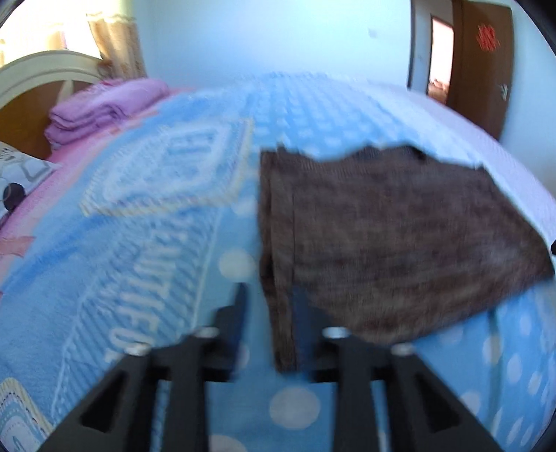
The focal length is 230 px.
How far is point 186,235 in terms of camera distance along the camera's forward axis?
0.681 ft

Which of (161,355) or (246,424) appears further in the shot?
(246,424)

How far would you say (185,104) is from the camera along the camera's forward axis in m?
0.640

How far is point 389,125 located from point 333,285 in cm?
43.3

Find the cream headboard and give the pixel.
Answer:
(28, 77)

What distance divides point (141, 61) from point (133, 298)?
1.889 m

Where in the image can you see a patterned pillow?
[6, 187]

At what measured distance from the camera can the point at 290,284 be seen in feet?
0.528

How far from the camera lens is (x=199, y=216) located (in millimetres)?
226

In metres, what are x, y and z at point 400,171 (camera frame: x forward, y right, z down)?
(0.264, 0.164, -0.073)

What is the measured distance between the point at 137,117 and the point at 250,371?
825mm

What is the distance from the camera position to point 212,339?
69 mm

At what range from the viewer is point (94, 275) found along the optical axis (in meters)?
0.168

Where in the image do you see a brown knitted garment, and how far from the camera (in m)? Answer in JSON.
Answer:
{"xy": [393, 239], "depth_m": 0.195}

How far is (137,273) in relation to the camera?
17.4cm

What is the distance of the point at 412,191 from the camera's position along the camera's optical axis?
0.240 meters

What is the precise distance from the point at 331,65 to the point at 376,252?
222.0 cm

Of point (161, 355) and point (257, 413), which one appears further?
point (257, 413)

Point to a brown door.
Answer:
[482, 66]

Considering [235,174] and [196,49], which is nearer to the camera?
[235,174]

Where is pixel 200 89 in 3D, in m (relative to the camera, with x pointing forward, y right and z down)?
(0.859, -0.351, -0.635)

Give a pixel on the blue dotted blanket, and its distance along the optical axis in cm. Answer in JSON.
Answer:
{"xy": [157, 246], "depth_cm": 19.8}
